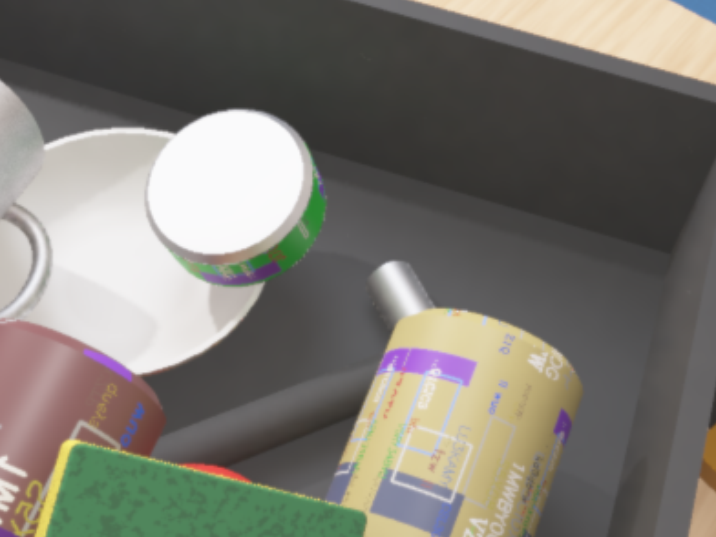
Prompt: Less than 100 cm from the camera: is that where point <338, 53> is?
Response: Yes

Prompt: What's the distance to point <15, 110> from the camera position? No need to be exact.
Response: 52 cm

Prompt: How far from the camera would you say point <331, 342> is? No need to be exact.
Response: 57 cm

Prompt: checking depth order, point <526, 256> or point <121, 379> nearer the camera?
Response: Point <121, 379>

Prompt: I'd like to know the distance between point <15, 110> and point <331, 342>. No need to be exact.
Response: 19 cm

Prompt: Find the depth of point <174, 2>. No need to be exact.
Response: 59 cm

